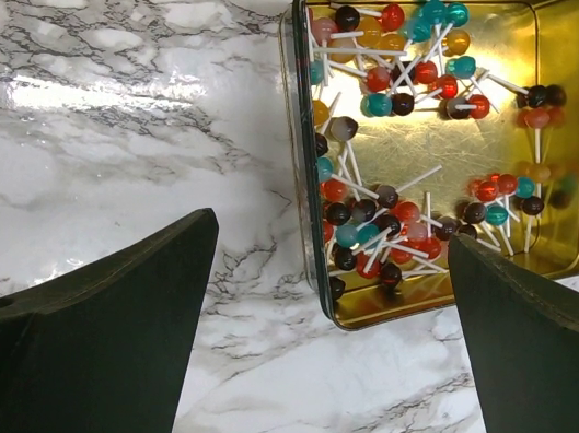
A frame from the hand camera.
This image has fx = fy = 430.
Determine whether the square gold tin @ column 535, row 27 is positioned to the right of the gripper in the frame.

yes

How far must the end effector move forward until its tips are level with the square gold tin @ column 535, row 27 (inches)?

around 7.0 inches

